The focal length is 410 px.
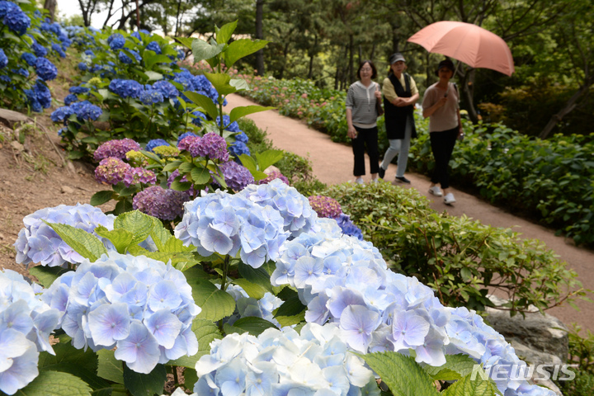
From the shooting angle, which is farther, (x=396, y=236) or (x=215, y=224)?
(x=396, y=236)

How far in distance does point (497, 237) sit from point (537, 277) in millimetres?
377

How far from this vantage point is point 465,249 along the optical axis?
118 inches

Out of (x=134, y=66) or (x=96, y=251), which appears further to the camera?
(x=134, y=66)

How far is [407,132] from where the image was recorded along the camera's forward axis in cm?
607

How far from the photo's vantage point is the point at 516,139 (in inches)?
284

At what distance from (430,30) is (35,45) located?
5.51 metres

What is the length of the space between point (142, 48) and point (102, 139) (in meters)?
1.31

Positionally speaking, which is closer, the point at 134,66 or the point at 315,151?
the point at 134,66

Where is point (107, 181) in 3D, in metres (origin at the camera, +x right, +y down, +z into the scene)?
(-1.12, -0.09, 2.41)

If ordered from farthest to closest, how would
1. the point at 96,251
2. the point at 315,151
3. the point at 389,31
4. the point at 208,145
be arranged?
the point at 389,31 > the point at 315,151 > the point at 208,145 > the point at 96,251

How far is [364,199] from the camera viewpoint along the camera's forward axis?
3.90 metres

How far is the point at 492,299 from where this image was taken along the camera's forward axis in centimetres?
342

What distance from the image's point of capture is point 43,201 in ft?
10.6

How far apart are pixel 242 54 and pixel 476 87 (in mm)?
18360

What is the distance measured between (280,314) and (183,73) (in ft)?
11.0

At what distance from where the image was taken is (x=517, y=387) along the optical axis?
0.98 m

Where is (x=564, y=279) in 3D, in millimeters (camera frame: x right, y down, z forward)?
(2020, 613, 3084)

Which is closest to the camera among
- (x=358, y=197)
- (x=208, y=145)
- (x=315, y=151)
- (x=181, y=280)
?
(x=181, y=280)

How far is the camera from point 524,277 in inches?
119

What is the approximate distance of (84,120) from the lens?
4129mm

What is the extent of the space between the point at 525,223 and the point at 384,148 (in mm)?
3692

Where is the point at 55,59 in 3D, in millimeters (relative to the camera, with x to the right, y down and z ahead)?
(-4760, -2726, 8062)
